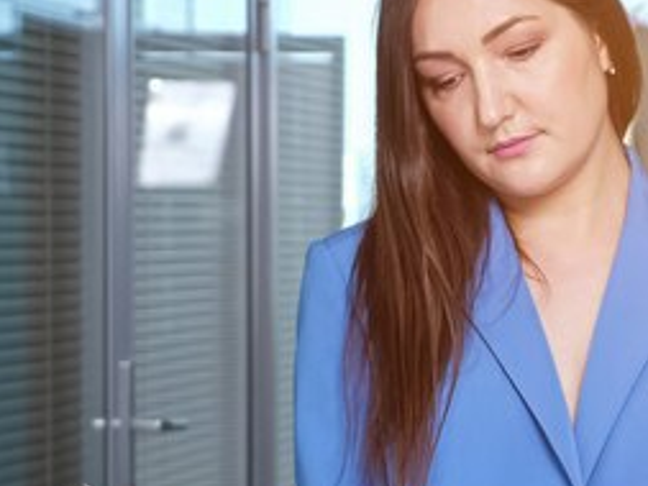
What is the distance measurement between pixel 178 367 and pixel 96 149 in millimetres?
566

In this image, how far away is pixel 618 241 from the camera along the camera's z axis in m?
1.52

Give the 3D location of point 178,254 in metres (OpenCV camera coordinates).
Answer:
(-0.28, 0.02, 4.14)

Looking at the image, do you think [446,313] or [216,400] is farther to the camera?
[216,400]

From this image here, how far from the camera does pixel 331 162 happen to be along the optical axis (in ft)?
16.2

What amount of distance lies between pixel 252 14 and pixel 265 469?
94 centimetres

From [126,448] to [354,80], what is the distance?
1.44 m

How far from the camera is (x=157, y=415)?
13.3ft

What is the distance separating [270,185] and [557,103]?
3.05 meters

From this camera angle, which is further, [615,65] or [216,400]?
[216,400]

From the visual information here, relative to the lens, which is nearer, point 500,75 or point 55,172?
point 500,75

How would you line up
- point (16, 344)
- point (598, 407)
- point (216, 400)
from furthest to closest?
point (216, 400)
point (16, 344)
point (598, 407)

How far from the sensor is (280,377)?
464 cm

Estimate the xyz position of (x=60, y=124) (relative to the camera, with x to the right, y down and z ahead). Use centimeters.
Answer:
(-44, -20, 363)

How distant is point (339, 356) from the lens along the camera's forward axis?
1.47 m

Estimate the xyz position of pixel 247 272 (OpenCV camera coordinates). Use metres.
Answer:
(-0.16, 0.06, 4.47)

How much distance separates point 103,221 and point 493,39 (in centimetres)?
238

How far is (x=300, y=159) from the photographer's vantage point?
474cm

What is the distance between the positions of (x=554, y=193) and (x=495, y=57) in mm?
125

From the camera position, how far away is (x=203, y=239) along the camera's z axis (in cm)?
426

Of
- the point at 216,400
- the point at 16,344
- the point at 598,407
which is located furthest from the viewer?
the point at 216,400

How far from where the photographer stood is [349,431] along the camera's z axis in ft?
4.75

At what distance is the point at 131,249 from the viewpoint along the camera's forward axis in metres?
3.85
